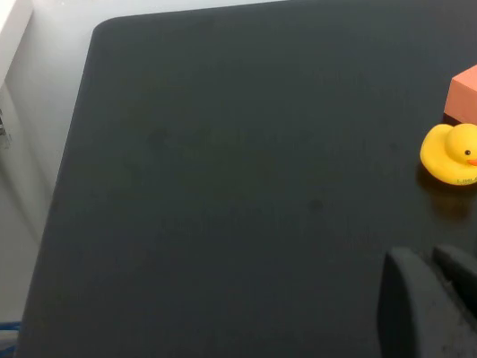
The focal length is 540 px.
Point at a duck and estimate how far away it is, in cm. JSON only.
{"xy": [453, 151], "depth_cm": 40.6}
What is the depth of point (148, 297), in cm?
35.8
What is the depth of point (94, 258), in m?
0.383
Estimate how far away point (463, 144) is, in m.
0.402
